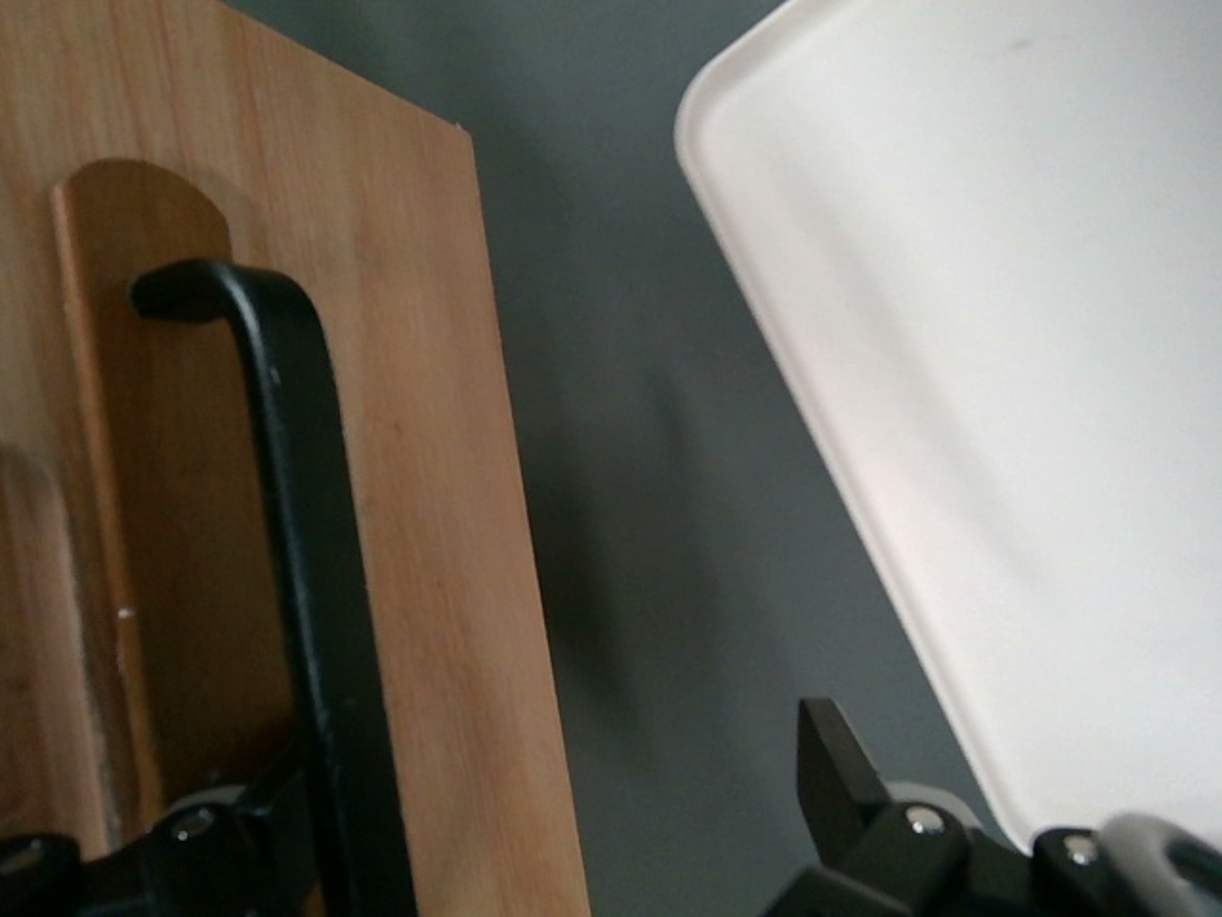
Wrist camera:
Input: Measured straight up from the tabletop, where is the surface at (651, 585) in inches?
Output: About 0.0in
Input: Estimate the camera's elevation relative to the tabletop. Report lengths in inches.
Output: About 13.5in
